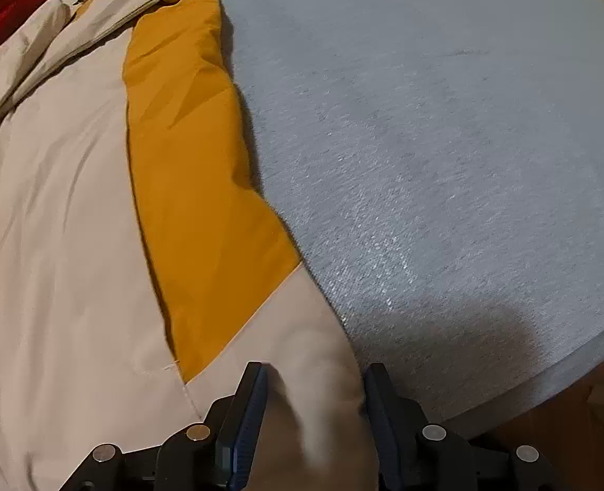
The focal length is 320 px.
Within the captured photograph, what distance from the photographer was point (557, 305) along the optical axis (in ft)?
0.382

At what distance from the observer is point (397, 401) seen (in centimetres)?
8.7

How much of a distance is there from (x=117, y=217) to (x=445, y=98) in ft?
0.621

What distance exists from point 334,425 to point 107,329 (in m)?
0.112

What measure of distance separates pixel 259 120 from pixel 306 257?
0.082 meters

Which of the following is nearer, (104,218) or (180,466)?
(180,466)

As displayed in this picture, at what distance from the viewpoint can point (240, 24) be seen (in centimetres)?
20.6

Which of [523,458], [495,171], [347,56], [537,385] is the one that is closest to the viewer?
[523,458]

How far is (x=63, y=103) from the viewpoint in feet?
0.670

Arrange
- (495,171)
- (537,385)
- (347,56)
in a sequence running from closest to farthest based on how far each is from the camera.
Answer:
(537,385)
(495,171)
(347,56)

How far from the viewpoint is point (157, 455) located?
0.069m

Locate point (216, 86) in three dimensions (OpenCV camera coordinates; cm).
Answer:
(-4.8, -9.1, 16.3)

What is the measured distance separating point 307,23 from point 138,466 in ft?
0.856

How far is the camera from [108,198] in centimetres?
15.4

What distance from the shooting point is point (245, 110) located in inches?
6.66

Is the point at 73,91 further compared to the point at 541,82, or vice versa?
the point at 73,91

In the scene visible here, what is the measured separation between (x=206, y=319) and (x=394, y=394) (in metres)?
0.079

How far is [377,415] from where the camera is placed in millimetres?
89

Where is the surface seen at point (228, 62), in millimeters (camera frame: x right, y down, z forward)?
(-49, -123, 188)

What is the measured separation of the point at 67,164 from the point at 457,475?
252mm

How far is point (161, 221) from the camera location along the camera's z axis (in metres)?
0.142

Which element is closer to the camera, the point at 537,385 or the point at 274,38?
the point at 537,385

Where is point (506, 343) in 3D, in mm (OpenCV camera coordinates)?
(89, 40, 115)
